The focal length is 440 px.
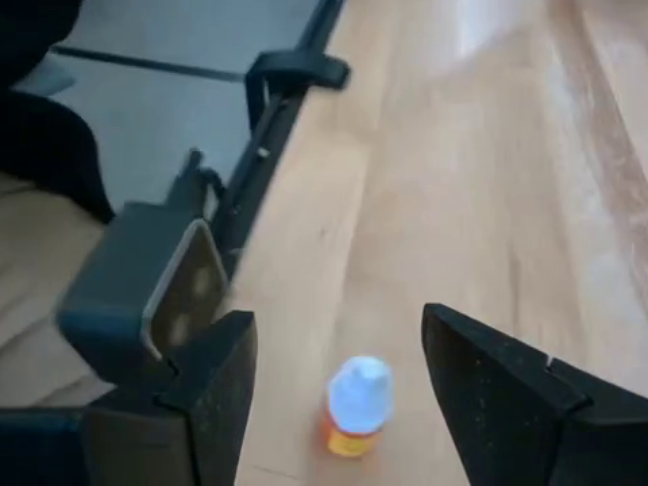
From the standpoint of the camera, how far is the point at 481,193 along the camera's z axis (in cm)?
21.4

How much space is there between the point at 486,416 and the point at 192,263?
8.5cm

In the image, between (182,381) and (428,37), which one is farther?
(428,37)

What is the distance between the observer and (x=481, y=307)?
17.4 cm

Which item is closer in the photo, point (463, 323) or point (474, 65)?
point (463, 323)

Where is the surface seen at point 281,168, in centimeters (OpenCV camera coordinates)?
(-2.2, -3.7, 21.7)

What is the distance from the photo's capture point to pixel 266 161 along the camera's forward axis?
220 millimetres

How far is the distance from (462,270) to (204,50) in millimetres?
1799

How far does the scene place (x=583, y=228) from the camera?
20.5 cm

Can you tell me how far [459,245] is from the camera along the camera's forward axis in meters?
0.193

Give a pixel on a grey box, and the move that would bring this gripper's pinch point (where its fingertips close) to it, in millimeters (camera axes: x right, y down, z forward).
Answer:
(155, 292), offset (-47, -7, -1)

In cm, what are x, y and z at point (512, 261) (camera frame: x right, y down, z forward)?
(8.0, 0.8, 19.0)

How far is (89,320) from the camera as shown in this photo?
0.336ft

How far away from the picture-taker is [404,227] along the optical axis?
197mm

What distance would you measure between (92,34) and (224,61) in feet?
2.172

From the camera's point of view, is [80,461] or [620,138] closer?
[80,461]

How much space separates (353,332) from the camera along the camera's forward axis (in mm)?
162

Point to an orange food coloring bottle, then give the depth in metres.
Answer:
(355,404), 0.110 metres

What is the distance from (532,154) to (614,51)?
149 mm
